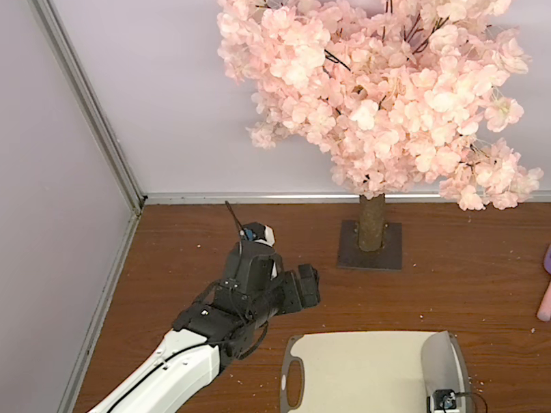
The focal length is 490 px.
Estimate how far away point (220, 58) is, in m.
0.760
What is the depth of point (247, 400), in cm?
90.9
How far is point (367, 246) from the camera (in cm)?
111.4
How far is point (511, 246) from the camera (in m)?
1.133
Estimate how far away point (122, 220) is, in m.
1.241
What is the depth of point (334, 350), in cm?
97.4
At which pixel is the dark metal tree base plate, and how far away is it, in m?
(350, 253), 1.125 m
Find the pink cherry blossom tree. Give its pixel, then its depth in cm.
(405, 82), 65.9 cm
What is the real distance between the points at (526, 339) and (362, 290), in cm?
34.4
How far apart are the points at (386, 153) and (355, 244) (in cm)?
41.4
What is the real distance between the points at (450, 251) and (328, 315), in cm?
32.7
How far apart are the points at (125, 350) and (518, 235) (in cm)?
89.5
